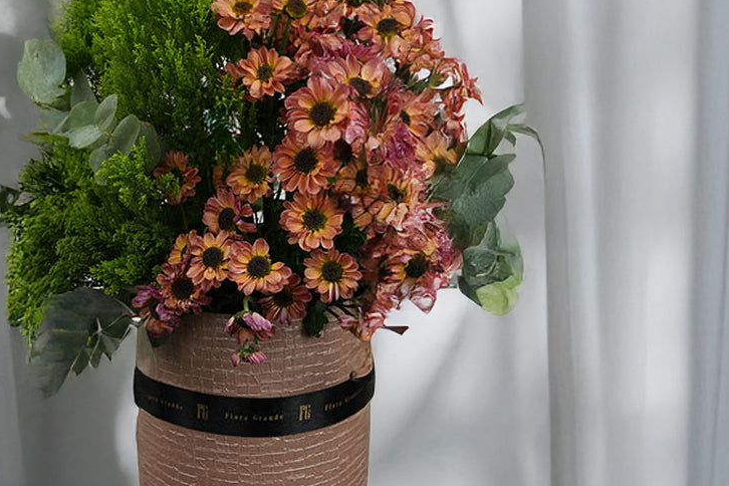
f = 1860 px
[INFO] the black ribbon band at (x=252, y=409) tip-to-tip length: 128 mm
